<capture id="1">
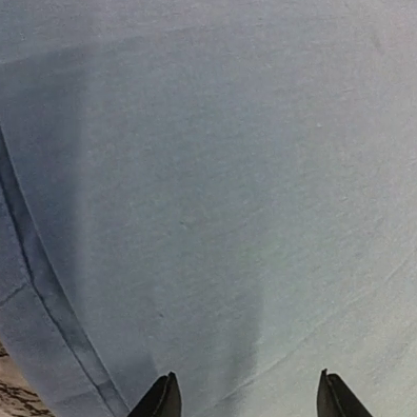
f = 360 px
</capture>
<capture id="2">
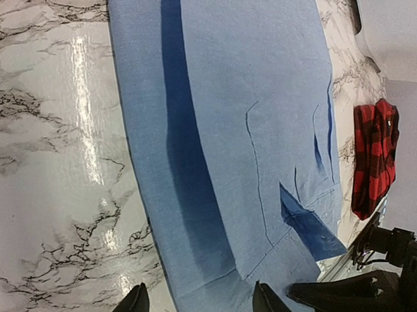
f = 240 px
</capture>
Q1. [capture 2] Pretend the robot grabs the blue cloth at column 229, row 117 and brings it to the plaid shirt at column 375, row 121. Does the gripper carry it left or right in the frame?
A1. Right.

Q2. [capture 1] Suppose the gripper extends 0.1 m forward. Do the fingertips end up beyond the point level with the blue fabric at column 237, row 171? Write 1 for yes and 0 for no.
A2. 1

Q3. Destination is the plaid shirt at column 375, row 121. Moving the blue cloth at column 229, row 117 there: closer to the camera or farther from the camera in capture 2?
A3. Farther.

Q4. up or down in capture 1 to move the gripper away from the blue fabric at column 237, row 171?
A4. Down.

